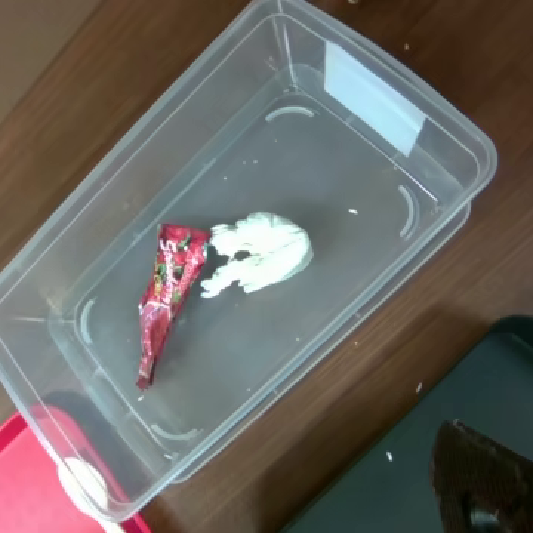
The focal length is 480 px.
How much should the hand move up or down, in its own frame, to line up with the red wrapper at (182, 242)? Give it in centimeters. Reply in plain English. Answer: Shift 7.2 cm down.
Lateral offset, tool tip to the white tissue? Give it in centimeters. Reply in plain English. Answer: Around 4.7 cm right.
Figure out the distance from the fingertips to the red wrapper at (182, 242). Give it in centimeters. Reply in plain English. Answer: My estimate: 29.6 cm.
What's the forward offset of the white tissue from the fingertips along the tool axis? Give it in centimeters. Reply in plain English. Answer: That'd be 26.1 cm.
